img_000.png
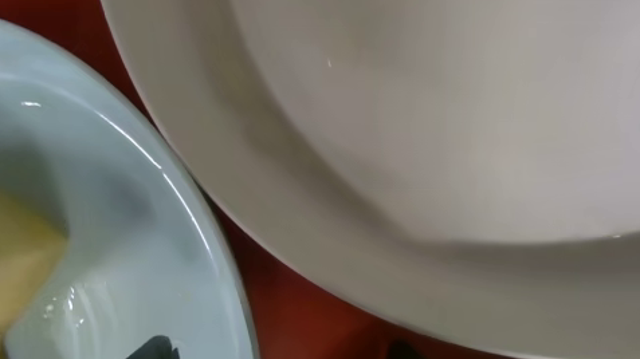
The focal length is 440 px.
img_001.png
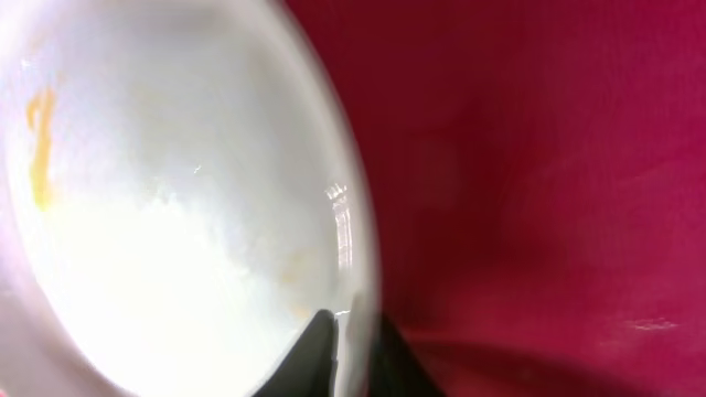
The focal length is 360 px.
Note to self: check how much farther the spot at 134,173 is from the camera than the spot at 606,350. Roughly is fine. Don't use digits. Four centimetres
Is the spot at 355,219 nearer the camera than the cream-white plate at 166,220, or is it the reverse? The spot at 355,219
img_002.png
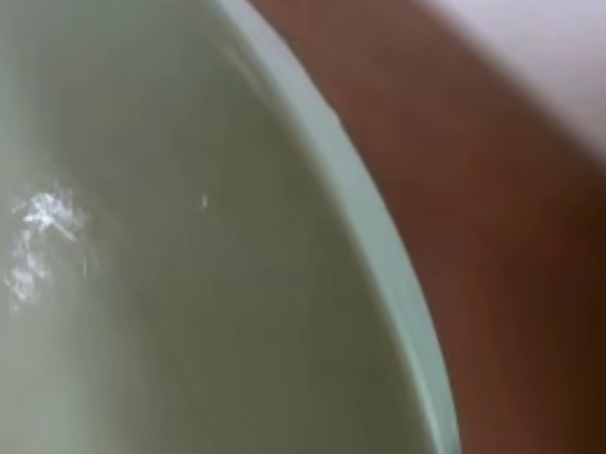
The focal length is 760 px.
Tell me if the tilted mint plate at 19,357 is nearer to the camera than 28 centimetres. Yep
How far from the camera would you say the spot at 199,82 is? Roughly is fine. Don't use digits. Twelve centimetres
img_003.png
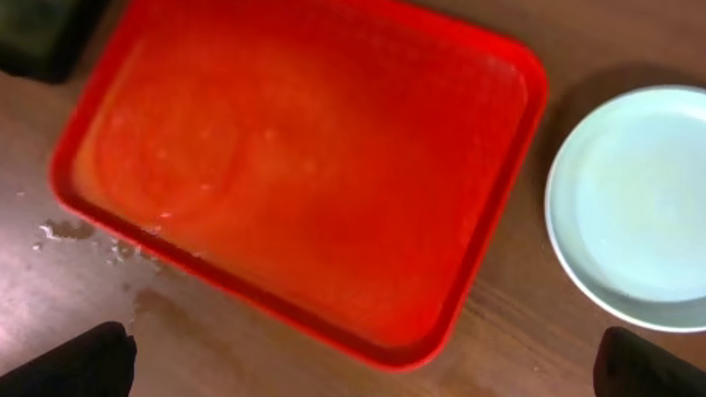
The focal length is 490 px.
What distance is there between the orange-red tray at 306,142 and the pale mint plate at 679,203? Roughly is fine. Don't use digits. Thirty-two centimetres
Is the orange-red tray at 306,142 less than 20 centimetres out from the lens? Nope
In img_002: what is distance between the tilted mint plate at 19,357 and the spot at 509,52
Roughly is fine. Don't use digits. Fifty-seven centimetres
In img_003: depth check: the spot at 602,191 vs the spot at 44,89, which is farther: The spot at 44,89
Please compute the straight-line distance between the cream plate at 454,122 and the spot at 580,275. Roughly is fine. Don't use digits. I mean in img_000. Four centimetres
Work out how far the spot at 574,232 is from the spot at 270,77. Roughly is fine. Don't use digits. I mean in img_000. Eight centimetres
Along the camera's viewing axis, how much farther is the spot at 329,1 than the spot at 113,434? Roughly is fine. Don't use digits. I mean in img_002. Thirty-nine centimetres
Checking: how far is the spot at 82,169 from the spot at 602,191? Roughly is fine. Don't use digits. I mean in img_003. Forty-nine centimetres
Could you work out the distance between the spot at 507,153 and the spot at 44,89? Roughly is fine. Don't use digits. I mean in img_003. Forty-seven centimetres
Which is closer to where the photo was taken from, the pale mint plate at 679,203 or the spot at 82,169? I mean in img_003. The pale mint plate at 679,203
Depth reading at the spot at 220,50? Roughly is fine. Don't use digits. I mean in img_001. Eleven centimetres
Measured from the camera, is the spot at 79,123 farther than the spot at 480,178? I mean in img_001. Yep
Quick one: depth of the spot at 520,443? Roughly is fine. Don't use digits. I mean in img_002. Sixty-four centimetres
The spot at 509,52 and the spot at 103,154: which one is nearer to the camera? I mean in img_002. The spot at 103,154
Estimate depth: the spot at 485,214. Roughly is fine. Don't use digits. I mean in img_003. Forty-two centimetres
